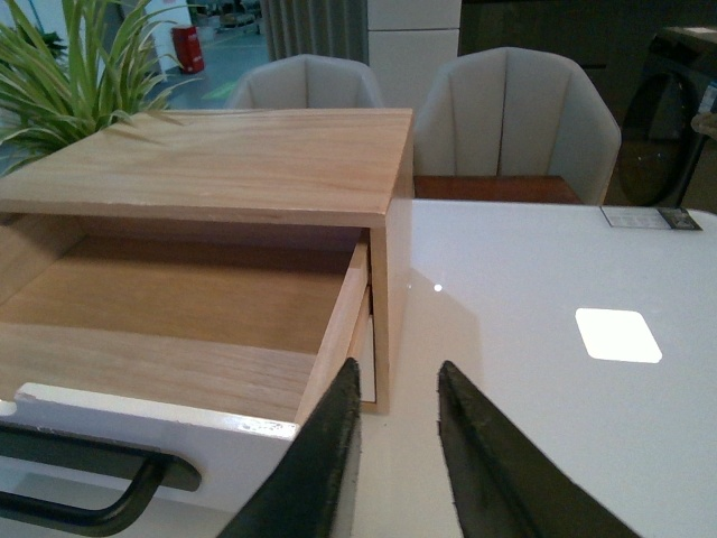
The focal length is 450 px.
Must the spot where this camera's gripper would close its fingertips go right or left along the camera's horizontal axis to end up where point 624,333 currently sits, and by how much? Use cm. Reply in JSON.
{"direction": "right", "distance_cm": 30.1}

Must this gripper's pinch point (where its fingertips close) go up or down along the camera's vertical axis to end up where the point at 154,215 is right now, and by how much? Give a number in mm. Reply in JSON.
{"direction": "up", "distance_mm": 66}

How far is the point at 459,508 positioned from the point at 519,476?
2.5cm

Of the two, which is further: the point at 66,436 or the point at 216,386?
the point at 216,386

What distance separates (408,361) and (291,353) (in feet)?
0.672

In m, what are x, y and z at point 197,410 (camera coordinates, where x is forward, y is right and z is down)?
(0.194, -0.070, 0.060)

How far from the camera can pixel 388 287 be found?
332mm

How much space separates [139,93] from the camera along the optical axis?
612 millimetres

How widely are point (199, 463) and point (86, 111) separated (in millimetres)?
568

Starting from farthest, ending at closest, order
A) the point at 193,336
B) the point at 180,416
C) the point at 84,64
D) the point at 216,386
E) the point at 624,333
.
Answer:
the point at 84,64
the point at 624,333
the point at 193,336
the point at 216,386
the point at 180,416

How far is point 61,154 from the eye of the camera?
17.31 inches

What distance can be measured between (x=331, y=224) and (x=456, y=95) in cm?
96.8

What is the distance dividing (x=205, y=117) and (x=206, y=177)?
0.200 metres

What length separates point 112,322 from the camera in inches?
13.84

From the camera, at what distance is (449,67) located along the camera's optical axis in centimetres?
112.6

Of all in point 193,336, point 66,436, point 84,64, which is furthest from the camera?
point 84,64

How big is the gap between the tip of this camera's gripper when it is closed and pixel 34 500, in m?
0.197

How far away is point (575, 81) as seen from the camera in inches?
43.07

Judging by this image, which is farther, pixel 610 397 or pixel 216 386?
pixel 610 397

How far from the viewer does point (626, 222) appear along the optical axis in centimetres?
72.0

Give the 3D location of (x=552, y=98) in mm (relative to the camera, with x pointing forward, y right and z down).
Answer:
(1121, 491, -446)

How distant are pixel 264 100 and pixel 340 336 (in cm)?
98.5

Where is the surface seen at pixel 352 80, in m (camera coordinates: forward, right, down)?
(1.149, -0.016, -0.501)

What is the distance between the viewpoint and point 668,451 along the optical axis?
15.51 inches

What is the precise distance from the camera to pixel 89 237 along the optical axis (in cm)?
45.6

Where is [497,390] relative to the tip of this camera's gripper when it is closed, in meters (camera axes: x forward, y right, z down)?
(0.352, 0.134, 0.096)

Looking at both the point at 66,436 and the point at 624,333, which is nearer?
the point at 66,436
